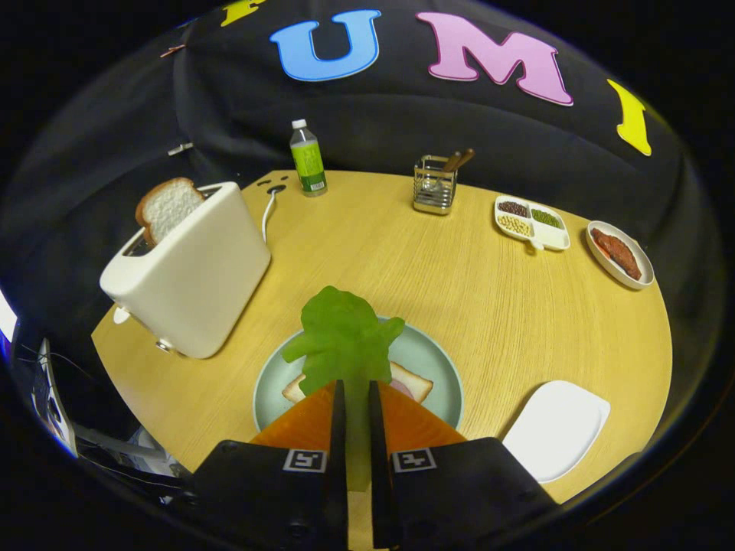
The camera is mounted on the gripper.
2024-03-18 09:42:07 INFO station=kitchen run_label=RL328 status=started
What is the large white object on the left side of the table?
It is a toaster with a slice of bread sticking out of the top.
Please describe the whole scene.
A gripper with orange fingertips is working over a wooden-looking table where a sandwich is being put together on a round plate. Around it are a white toaster, a bottle with a green label, a wire holder, and a few white dishes, some with food. Dark cloth hangs behind the table with big colorful letters on it.
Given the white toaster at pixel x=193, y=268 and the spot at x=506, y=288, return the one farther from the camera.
My answer is the spot at x=506, y=288.
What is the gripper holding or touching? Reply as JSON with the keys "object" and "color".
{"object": "leaf that looks like lettuce", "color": "green"}
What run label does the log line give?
The run label is RL328.
